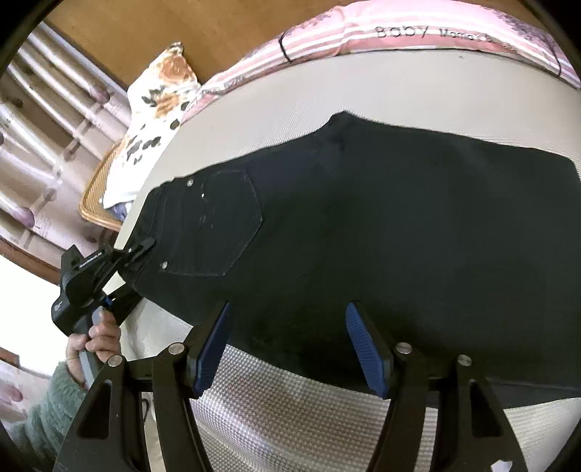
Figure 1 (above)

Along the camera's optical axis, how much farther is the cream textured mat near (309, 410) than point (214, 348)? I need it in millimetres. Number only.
39
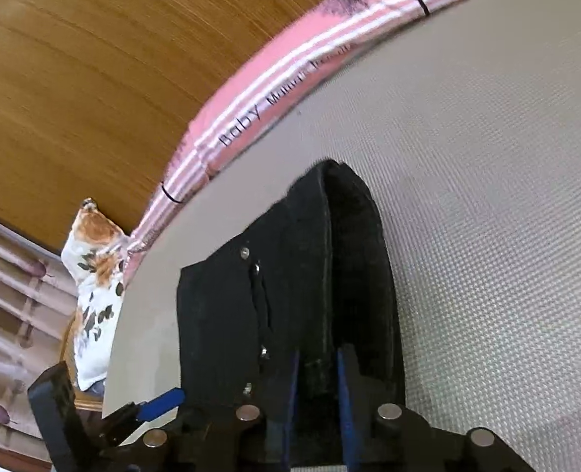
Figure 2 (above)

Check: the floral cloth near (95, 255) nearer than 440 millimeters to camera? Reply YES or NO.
NO
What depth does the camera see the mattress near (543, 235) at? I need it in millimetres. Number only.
127
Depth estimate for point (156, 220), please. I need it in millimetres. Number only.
682
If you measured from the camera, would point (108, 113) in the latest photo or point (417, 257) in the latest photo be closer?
point (417, 257) in the latest photo
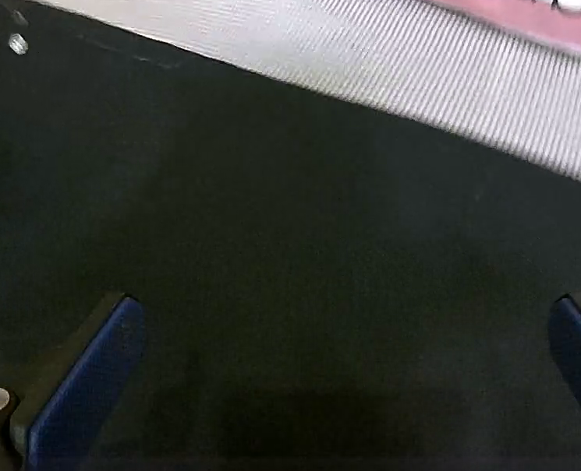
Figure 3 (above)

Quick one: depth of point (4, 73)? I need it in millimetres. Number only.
275
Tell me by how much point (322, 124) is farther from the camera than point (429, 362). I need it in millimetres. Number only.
51
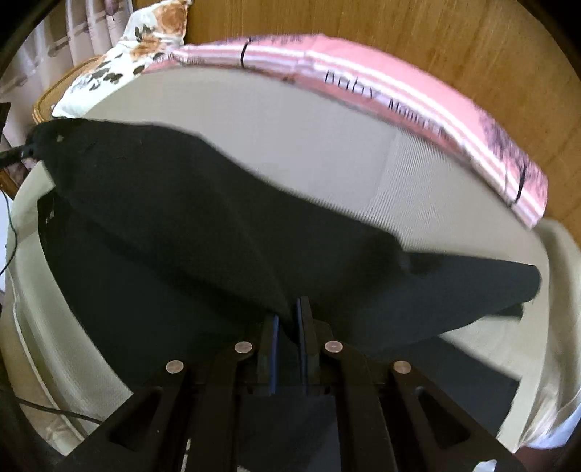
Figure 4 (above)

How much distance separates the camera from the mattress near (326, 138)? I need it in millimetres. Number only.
274
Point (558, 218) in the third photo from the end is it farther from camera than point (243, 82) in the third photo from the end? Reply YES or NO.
NO
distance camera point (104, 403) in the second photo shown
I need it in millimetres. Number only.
592
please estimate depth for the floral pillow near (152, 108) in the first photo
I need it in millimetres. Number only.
630
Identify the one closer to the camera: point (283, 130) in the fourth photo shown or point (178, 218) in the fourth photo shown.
point (178, 218) in the fourth photo shown
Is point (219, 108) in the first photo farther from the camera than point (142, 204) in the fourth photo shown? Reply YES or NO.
YES
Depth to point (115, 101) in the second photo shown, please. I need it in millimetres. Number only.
625
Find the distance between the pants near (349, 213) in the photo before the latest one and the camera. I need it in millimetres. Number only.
201
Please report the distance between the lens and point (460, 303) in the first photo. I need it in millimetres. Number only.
105
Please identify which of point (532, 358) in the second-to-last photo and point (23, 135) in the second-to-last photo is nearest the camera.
point (532, 358) in the second-to-last photo
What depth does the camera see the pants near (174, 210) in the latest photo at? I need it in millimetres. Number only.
173
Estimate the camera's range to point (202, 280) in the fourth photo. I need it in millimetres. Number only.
156
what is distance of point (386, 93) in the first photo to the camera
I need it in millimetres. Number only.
212
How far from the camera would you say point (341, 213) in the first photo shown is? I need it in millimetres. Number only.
170
